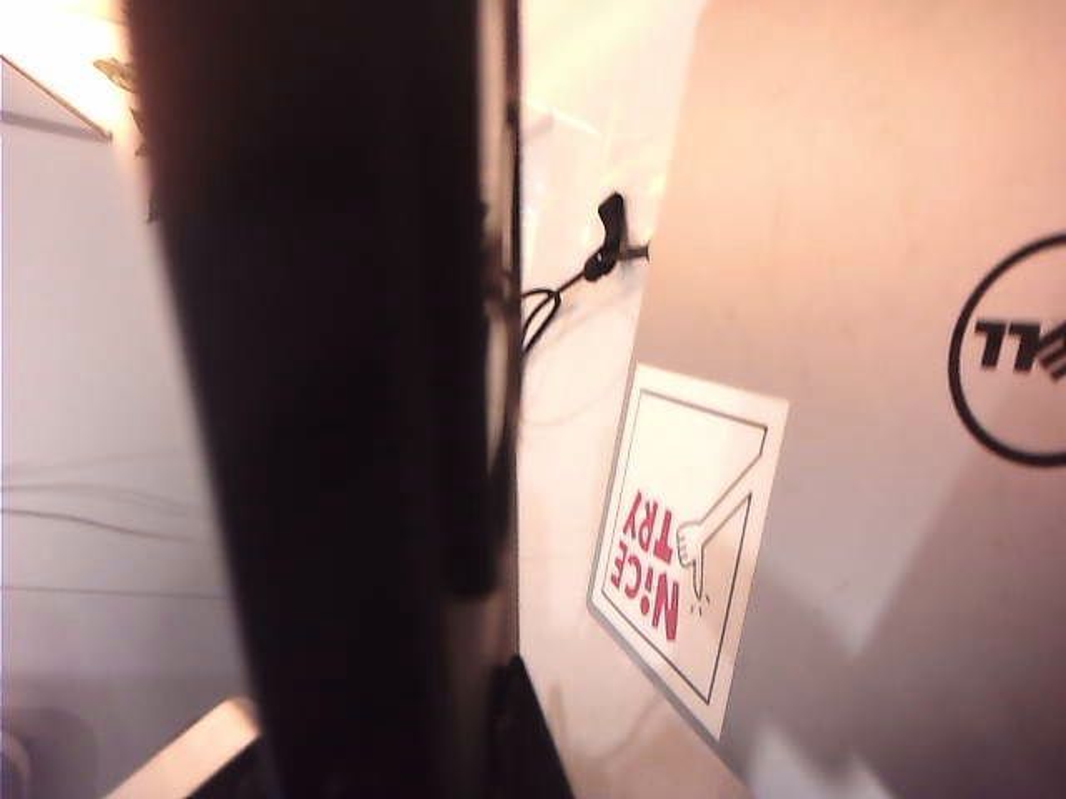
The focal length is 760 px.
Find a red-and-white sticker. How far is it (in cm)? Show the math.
Pixel: (702, 441)
Edges: (652, 672), (712, 384)
Size in the image = √((712 − 652)² + (672 − 384)²) = 294 px
Physical size ≈ 9.1 cm
Distance from the camera = focal length × physical size / size in the image = 760 × 9.1 / 294 = 23.5 cm
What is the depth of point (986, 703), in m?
0.129
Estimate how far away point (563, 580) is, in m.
0.339
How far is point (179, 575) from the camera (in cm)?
103.8
